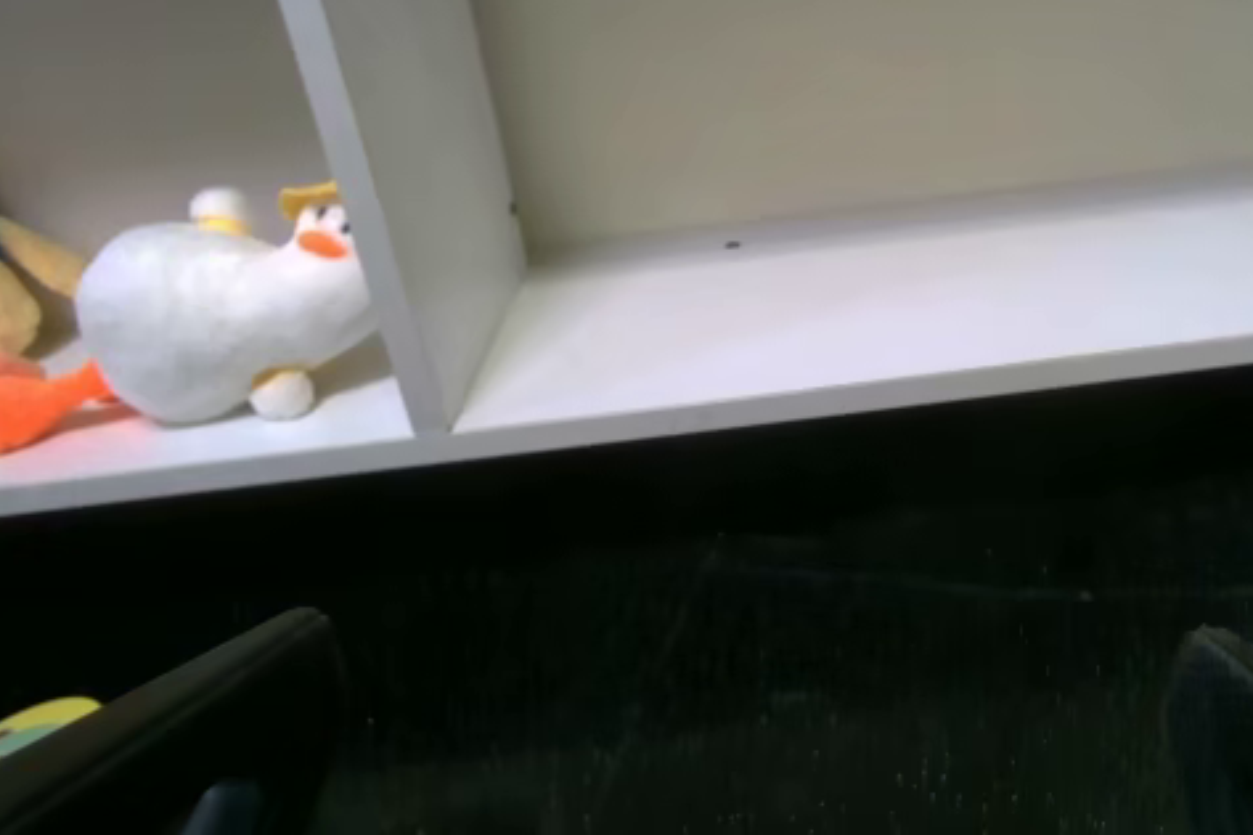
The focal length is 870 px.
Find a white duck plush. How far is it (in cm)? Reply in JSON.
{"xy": [215, 314], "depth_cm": 31.5}
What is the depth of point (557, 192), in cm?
47.2
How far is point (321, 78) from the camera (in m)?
0.26
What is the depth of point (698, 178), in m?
0.47
